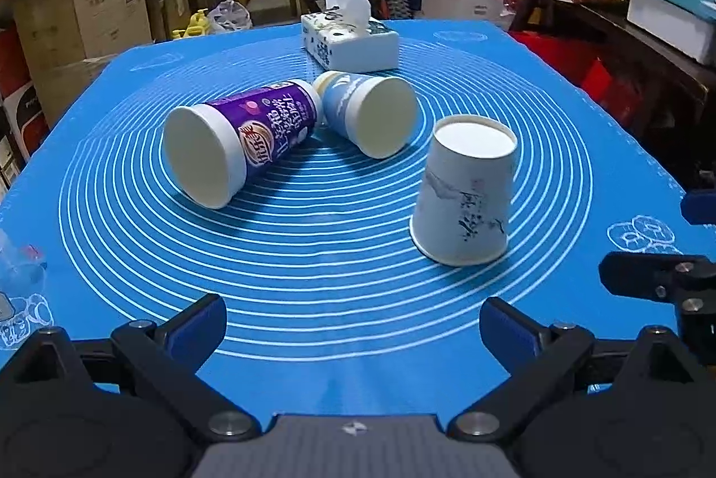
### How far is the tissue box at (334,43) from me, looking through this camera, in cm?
46.8 centimetres

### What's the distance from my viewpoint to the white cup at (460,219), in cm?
24.7 centimetres

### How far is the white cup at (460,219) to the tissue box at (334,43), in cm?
30.7 centimetres

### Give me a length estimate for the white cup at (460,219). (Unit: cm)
9.6 centimetres

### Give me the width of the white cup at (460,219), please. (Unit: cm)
5.7 centimetres

